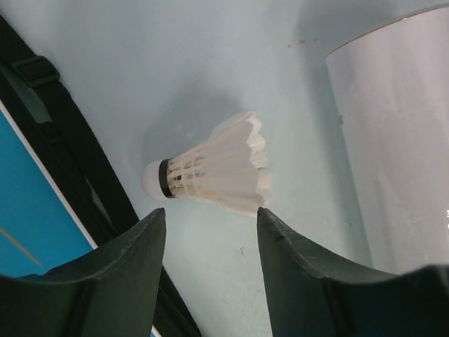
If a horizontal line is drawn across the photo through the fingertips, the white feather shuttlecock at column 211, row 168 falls above it.
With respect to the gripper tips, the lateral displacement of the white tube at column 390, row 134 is 10 cm right.
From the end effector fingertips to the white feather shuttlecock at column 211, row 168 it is 3 cm.
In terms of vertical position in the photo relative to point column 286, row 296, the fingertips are further up.
